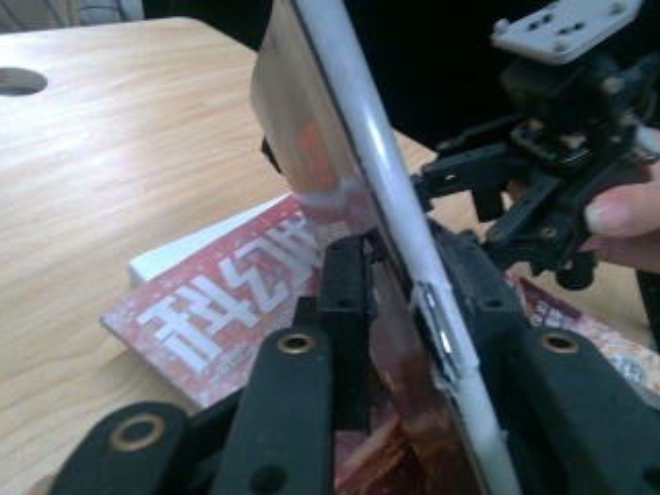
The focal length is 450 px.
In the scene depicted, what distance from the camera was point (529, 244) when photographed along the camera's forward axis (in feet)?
0.624

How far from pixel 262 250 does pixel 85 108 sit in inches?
9.11

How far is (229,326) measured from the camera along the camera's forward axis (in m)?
0.211

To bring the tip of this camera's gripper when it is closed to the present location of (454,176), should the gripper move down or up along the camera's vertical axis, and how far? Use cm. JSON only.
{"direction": "up", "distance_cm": 4.8}

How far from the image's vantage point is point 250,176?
354 mm

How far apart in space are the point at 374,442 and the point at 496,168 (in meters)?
0.156

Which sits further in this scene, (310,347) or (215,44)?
(215,44)

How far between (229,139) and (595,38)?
11.23 inches

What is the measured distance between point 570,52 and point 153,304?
214 millimetres

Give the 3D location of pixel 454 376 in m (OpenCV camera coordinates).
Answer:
(0.019, 0.019, 0.065)

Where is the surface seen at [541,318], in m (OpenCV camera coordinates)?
(0.124, 0.042, 0.256)

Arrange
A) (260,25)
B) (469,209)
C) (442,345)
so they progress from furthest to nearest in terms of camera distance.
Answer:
(260,25) > (469,209) > (442,345)

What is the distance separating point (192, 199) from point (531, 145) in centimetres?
22.2

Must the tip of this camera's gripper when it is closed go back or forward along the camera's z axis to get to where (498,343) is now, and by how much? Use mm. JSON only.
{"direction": "back", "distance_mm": 38}

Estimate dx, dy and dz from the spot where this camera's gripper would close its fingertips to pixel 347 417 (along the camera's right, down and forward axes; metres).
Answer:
(-0.013, 0.024, -0.031)

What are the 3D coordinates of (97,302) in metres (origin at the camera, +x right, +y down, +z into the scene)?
(-0.123, 0.029, 0.244)

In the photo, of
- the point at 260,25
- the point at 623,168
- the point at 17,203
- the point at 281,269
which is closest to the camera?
the point at 623,168

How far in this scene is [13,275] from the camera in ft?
0.805

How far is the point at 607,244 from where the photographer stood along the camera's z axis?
0.811 feet

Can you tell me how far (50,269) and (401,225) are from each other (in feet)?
0.811

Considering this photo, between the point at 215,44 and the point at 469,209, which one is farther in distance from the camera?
the point at 215,44

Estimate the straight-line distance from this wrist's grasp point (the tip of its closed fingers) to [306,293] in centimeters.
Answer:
12.6

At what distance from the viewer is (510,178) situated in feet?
0.797

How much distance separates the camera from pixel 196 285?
224 millimetres

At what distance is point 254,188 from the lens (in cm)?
34.4

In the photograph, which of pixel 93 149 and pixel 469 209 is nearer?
pixel 93 149

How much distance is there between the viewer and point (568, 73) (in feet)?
0.624
